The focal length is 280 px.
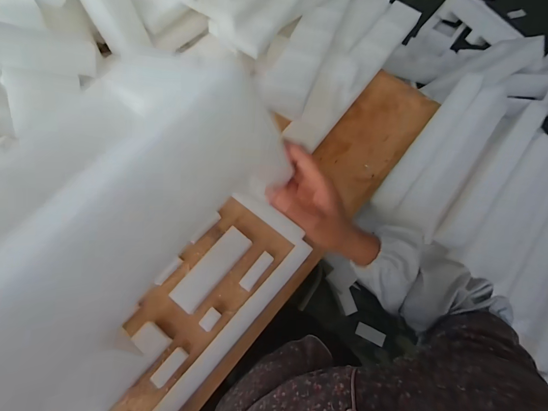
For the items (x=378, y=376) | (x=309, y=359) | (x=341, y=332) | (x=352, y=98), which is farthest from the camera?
(x=341, y=332)

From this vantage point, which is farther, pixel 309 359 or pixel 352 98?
pixel 352 98

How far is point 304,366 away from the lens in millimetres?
437

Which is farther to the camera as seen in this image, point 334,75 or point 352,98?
point 352,98

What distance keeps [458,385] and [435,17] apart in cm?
202.7

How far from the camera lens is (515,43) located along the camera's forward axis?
3.862 feet

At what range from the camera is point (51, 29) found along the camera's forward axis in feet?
1.680

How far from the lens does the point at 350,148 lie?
2.162ft

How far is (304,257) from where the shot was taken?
1.789 ft

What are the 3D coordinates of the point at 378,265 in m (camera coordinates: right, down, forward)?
(0.119, 0.070, 0.316)

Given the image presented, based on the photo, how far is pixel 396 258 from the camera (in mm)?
313

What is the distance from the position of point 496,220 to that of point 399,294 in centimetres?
49.7

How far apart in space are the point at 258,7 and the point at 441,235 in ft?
2.089

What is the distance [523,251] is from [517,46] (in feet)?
3.387

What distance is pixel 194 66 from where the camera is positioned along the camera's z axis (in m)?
0.571

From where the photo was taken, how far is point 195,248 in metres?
0.563

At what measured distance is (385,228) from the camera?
0.343 m

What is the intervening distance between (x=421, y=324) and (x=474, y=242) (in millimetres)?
419

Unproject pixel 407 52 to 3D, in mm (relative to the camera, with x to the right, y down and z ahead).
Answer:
(700, -803, 1471)

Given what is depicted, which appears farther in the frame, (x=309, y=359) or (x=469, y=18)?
(x=469, y=18)

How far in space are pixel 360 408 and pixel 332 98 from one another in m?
0.578

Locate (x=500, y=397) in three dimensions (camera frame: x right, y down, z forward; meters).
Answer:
(0.157, 0.133, 0.185)

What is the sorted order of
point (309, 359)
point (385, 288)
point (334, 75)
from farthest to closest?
point (334, 75), point (309, 359), point (385, 288)
